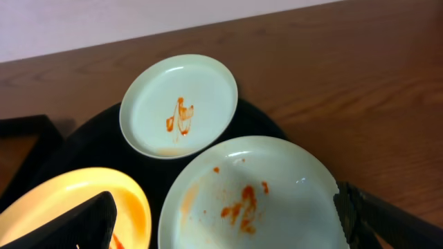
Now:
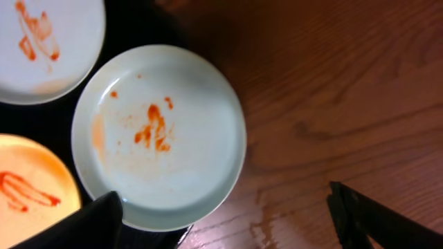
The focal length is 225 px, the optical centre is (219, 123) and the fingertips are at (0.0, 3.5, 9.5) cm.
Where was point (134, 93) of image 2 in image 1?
[235, 172]
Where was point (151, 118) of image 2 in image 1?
[245, 197]
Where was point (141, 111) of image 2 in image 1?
[236, 188]
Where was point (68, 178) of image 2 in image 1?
[145, 231]
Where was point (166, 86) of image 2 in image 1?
[267, 173]
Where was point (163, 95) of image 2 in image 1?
[261, 179]
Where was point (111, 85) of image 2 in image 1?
[217, 161]
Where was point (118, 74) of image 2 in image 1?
[226, 153]
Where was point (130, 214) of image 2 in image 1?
out of view
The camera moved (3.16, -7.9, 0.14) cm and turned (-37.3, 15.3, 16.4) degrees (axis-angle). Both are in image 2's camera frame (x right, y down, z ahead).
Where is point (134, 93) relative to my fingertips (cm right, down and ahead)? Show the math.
Same point in image 1: (235, 172)
Lens distortion: small
With the camera's turn undone = (235, 172) rotated by (37.3, -15.3, -16.4) degrees = (163, 21)
Disparity in y = 21 - 93 = -72 px
Pixels from centre = 21 - 123 = -102 px
Depth = (focal length * move down - pixels from centre * move ahead) / disparity = (225 * (-7.9) - (-102) * 0.14) / (-72) = (-1777.5 - (-14.28)) / (-72) = -1763.22 / (-72) = 24.5 cm
Right of the camera = (x - centre x) * depth / focal length = (134 - 219) * 24.5 / 225 = -9.3 cm
Down from the camera = (y - centre y) * depth / focal length = (93 - 123) * 24.5 / 225 = -3.3 cm
From the fingertips = (right, down, depth) - fingertips = (-9.3, -3.3, 24.5) - (0.0, 3.5, 9.5) = (-9.3, -6.8, 15.0) cm
Is that point where the fingertips would close? no
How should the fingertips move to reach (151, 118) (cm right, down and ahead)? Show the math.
Same point in image 1: (245, 197)
Lens distortion: small
With the camera's turn undone = (245, 197) rotated by (37.3, -15.3, -16.4) degrees = (181, 45)
Disparity in y = 45 - 118 = -73 px
Pixels from centre = 45 - 123 = -78 px
Depth = (focal length * move down - pixels from centre * move ahead) / disparity = (225 * (-7.9) - (-78) * 0.14) / (-73) = (-1777.5 - (-10.92)) / (-73) = -1766.58 / (-73) = 24.2 cm
Right of the camera = (x - centre x) * depth / focal length = (151 - 219) * 24.2 / 225 = -7.3 cm
Down from the camera = (y - centre y) * depth / focal length = (118 - 123) * 24.2 / 225 = -0.5 cm
From the fingertips = (right, down, depth) - fingertips = (-7.3, -0.5, 24.2) - (0.0, 3.5, 9.5) = (-7.3, -4.0, 14.7) cm
Is that point where the fingertips would close? no
